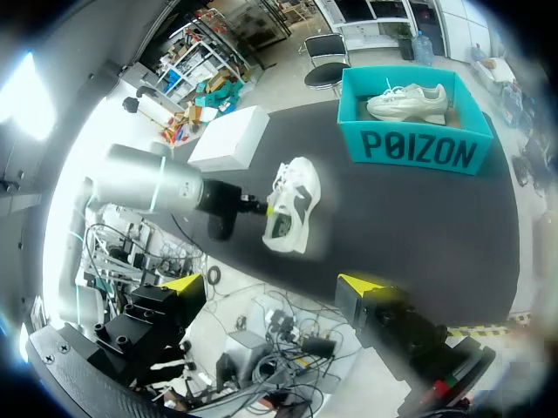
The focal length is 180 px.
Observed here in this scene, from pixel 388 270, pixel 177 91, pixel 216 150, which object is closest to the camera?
pixel 388 270

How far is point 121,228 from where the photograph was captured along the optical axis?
3.159 metres

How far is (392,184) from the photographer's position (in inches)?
15.96

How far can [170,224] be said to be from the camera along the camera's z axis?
95.9cm

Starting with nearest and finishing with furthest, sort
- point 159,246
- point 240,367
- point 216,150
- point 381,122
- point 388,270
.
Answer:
point 381,122 < point 388,270 < point 216,150 < point 240,367 < point 159,246

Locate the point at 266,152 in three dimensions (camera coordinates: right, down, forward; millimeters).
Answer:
(-28, -231, 704)

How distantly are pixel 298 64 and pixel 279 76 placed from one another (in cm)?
39.8

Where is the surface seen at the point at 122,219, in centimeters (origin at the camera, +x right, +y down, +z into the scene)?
(-344.0, 19.7, 316.2)

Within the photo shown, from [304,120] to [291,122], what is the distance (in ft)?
0.201

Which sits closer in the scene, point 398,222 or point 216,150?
point 398,222

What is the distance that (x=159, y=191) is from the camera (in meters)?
0.241

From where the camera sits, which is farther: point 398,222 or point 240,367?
point 240,367

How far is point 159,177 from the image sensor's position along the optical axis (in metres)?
0.238

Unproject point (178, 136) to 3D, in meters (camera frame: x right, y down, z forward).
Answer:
(-2.377, -1.876, 3.898)

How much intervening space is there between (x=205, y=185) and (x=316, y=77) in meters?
1.301

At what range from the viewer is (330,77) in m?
1.010

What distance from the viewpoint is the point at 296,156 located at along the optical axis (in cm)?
61.5

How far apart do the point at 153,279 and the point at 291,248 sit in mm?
1940

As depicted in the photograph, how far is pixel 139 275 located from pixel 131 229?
6.856 feet

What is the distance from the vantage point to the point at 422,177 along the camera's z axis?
359 millimetres

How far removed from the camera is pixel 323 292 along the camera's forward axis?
41.1cm

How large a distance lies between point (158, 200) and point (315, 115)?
63.3 centimetres

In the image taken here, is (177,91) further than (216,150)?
Yes
